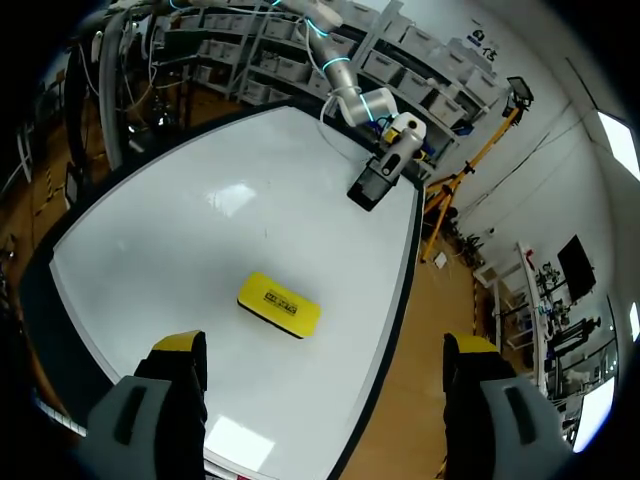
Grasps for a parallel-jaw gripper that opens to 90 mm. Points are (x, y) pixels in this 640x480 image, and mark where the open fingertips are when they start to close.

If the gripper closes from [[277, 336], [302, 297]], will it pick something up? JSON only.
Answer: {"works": true}

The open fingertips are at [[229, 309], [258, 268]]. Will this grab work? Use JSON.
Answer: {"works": false, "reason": "off_balance"}

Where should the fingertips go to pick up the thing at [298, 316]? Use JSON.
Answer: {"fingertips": [[259, 333], [287, 283]]}

